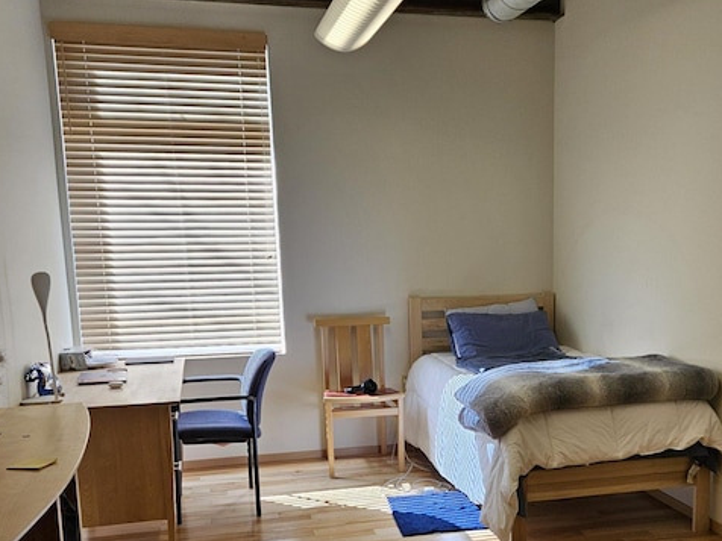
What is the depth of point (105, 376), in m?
3.969
